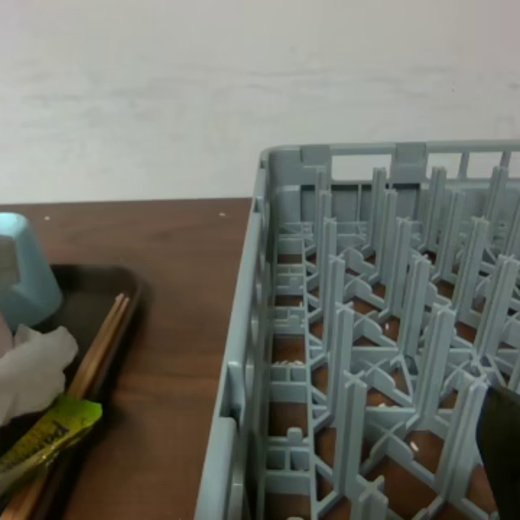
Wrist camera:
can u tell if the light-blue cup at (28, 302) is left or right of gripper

Left, as far as I can tell.

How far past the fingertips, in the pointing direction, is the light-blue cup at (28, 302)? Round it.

About 27 centimetres, forward only.

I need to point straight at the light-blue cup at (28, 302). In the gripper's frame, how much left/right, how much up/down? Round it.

The gripper should go 18 centimetres left and 13 centimetres down.

